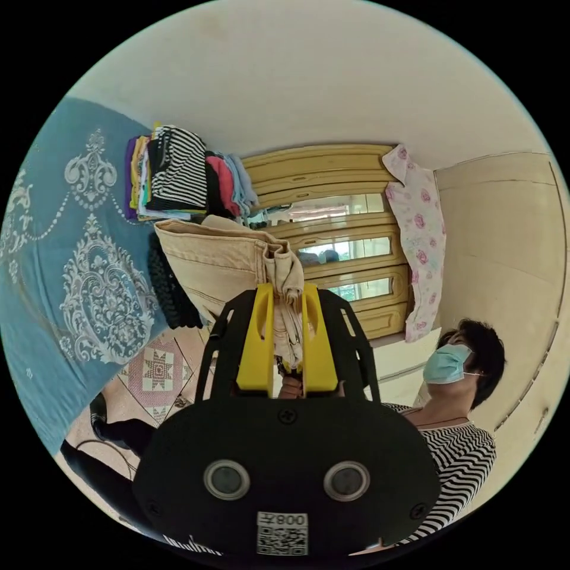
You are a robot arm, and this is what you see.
From the look of it, the surface at (417, 287) is 5.0 ft from the camera.
From the look of it, the surface at (309, 193) is 4.6 ft from the camera.
From the look of it, the surface at (380, 208) is 4.8 ft from the camera.
From the look of it, the surface at (357, 166) is 4.3 ft from the camera.
From the look of it, the surface at (386, 166) is 4.1 ft from the camera.
From the look of it, the surface at (358, 229) is 5.1 ft from the camera.
The distance from the camera to the surface at (394, 175) is 4.2 ft.
The real-world distance between the surface at (309, 193) and the surface at (417, 287) is approximately 5.0 ft.
